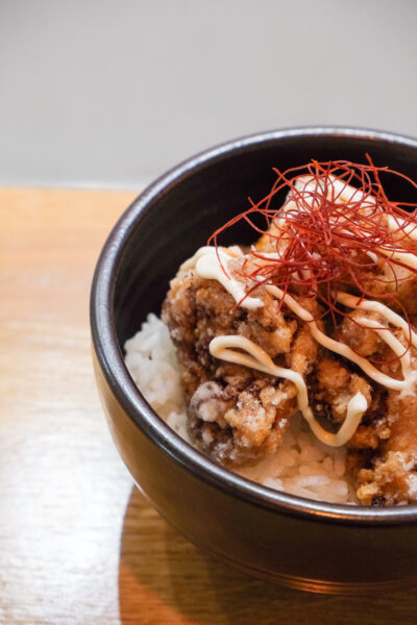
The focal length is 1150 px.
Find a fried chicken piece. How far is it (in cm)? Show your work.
Pixel: (227, 388)
Edge pixels: (192, 269), (259, 456)
Size in the image = √((259 − 192)² + (456 − 269)²) = 199 px
Physical size ≈ 5.2 cm
Depth = focal length × physical size ÷ size in the image = 1150 × 5.2 ÷ 199 = 30.1 cm
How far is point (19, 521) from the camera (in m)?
0.341
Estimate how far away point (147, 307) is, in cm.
34.9
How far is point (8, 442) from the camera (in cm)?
36.3
